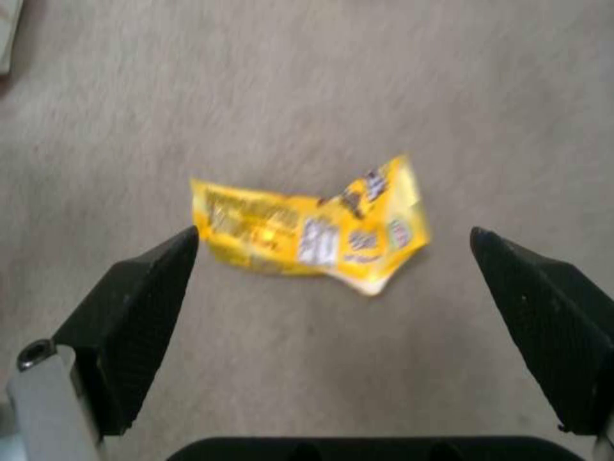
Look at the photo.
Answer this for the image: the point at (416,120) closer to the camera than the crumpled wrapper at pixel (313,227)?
no
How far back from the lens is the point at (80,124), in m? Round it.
The point at (80,124) sits 0.25 m from the camera.
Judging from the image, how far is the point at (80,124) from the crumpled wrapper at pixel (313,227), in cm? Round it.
The direct distance between the point at (80,124) and the crumpled wrapper at pixel (313,227) works out to 20 cm.
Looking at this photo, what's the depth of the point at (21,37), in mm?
The camera sees the point at (21,37) at a depth of 271 mm.
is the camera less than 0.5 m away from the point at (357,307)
yes
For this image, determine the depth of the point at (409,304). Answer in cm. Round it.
The point at (409,304) is at a depth of 22 cm.
